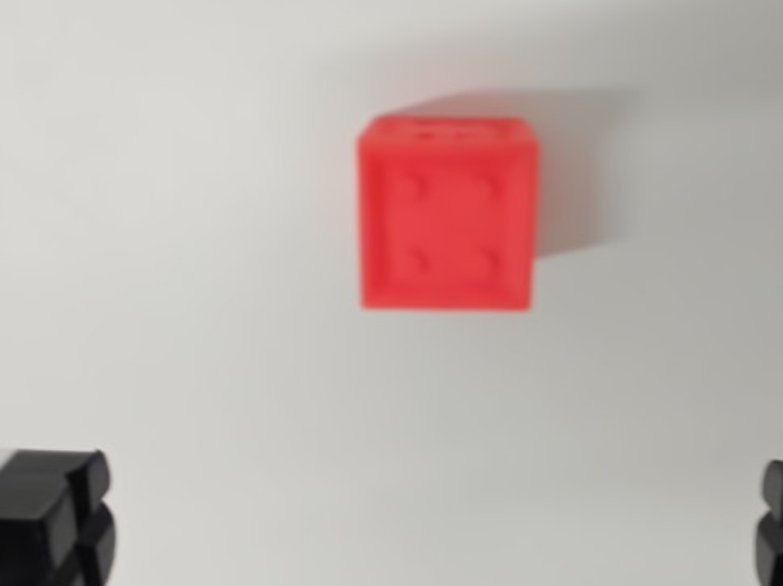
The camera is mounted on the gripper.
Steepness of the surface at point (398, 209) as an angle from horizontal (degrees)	13
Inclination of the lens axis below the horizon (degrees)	71
